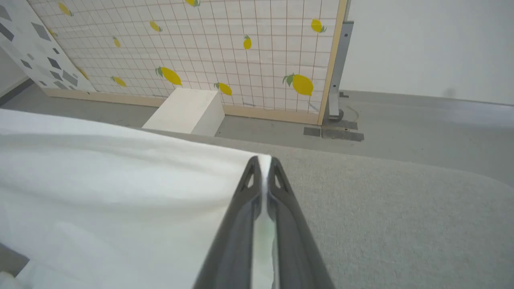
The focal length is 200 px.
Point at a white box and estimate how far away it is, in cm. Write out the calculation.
Location: (184, 110)
Edge pixels: (159, 107), (224, 114)
Apparent size = sqrt((224 - 159)**2 + (114 - 107)**2) = 65 px
Real size ~ 28.9 cm
Distance = focal length * real size / apparent size = 200 * 28.9 / 65 = 88.9 cm
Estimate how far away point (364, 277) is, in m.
0.21
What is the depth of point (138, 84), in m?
0.99
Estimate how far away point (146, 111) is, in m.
1.08
